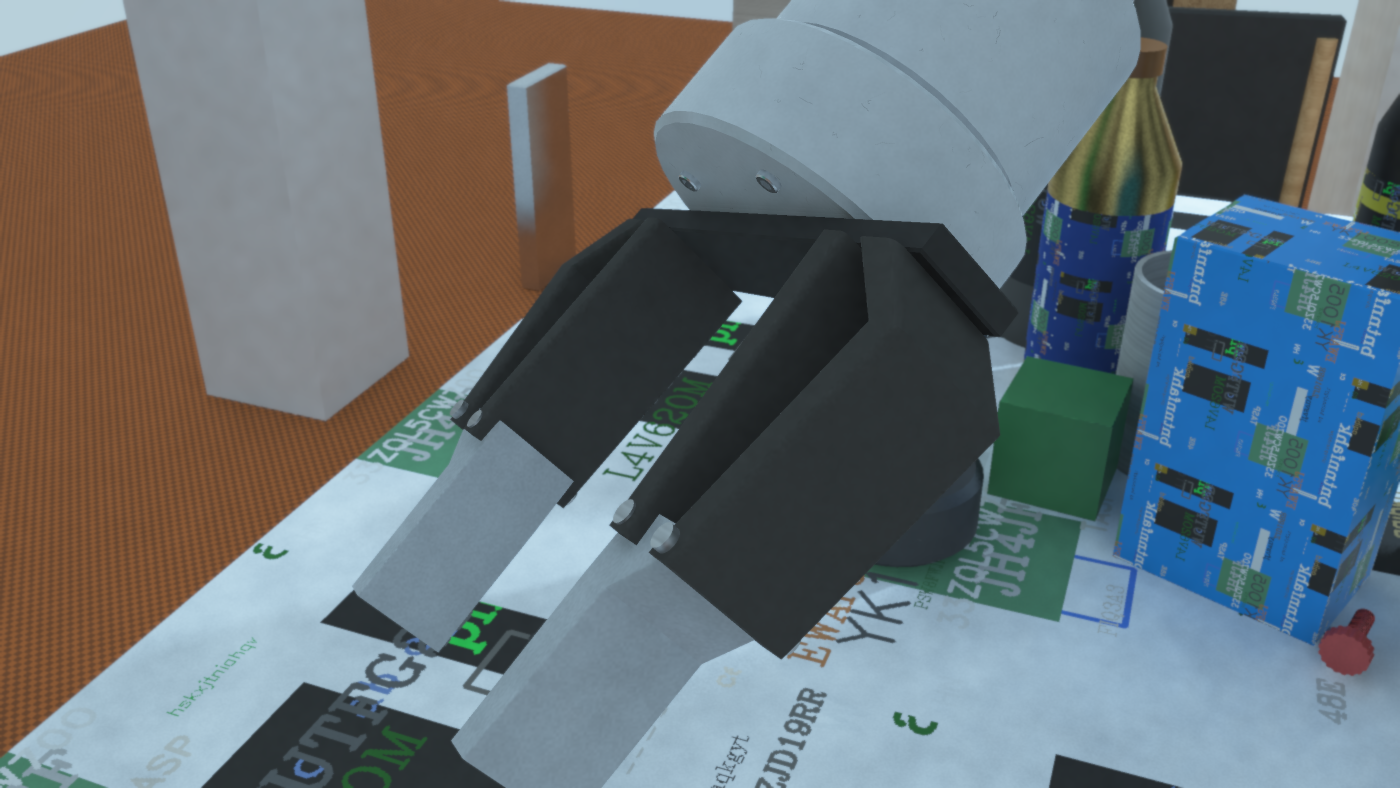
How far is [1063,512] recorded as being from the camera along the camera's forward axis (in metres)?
0.610

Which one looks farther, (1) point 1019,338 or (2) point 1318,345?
(1) point 1019,338

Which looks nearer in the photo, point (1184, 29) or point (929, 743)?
point (929, 743)

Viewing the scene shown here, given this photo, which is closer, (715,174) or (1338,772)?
(715,174)

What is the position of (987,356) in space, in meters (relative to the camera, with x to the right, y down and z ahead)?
(0.046, -0.006, 0.204)

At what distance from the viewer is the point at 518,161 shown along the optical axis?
287.9cm

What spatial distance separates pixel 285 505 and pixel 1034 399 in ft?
6.148

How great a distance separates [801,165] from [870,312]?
42 millimetres

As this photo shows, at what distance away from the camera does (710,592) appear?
186 mm

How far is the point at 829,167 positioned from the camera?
219 mm

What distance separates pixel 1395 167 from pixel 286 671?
0.603 metres

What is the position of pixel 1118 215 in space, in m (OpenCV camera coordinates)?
(0.209, -0.089, 0.637)

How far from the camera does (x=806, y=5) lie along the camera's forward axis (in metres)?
0.244

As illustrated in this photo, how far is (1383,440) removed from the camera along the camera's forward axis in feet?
1.601

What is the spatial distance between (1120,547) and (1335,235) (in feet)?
0.530

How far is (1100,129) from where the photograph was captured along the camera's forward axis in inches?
24.89

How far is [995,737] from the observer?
48.1 centimetres
